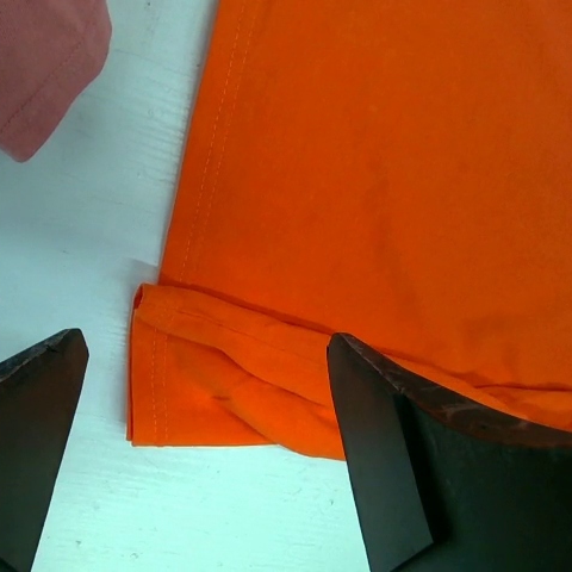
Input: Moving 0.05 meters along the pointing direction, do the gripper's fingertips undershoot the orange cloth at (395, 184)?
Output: yes
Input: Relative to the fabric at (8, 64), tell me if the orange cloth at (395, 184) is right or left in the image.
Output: right
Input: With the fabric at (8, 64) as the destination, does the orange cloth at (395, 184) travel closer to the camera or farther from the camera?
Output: closer
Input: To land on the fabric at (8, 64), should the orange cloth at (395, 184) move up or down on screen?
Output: up
